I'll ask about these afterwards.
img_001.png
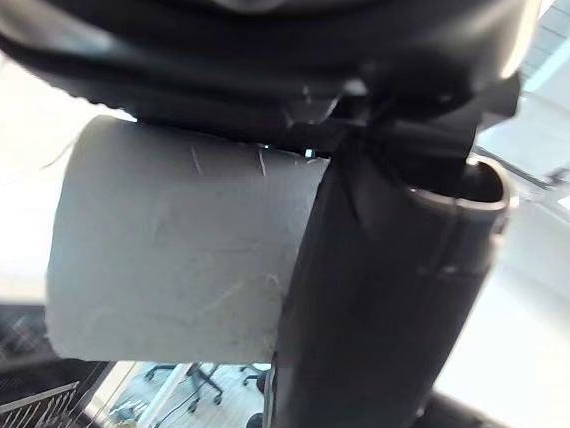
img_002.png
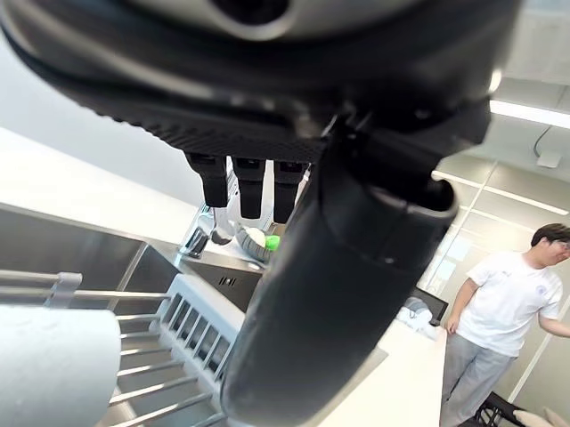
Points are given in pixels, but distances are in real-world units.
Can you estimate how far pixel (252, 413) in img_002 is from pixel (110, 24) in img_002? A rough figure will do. 104 mm
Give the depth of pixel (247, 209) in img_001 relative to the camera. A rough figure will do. 77 mm
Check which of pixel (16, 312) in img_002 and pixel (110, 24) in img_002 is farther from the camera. pixel (16, 312) in img_002
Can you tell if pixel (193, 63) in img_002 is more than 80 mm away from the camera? no
